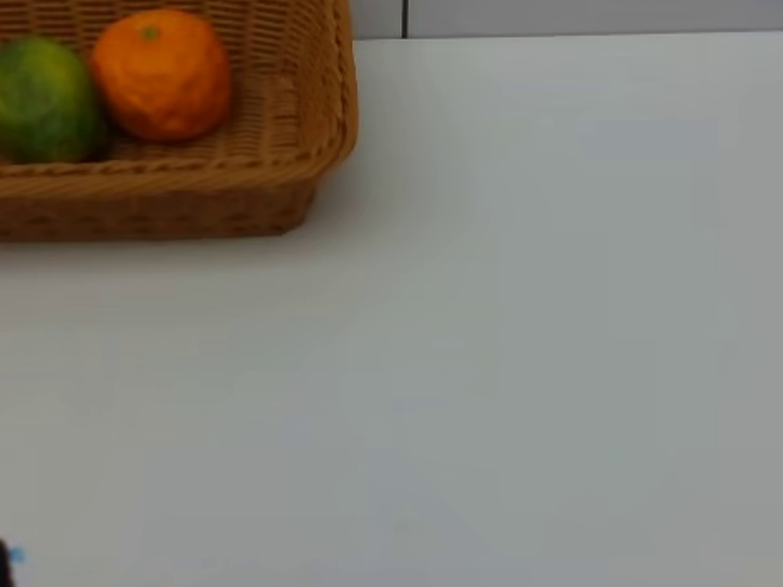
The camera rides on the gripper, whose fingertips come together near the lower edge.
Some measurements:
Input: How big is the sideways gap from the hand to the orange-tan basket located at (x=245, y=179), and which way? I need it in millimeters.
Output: 60 mm left.
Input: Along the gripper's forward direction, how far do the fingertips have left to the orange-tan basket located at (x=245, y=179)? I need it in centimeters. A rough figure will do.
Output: 36 cm.
